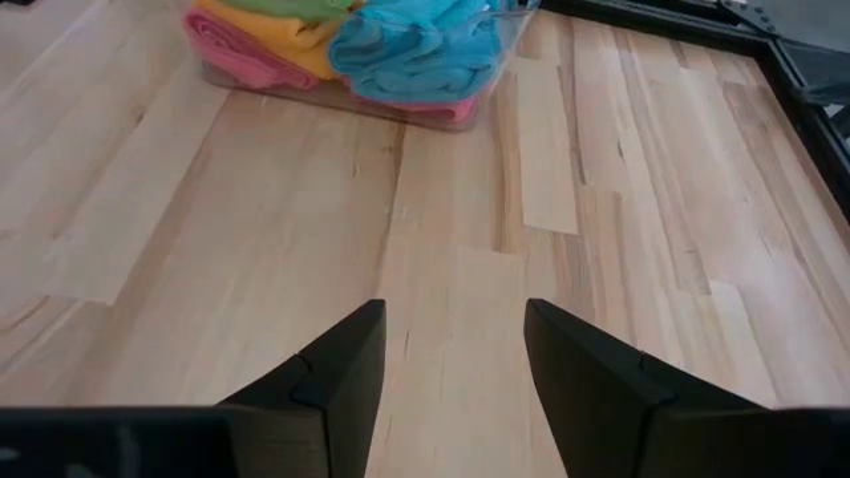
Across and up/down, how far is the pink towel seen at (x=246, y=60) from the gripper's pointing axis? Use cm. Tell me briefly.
Go 13.8 cm left and 7.0 cm up.

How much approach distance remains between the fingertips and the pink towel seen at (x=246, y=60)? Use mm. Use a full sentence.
To be level with the pink towel seen at (x=246, y=60), the gripper must still advance 243 mm.

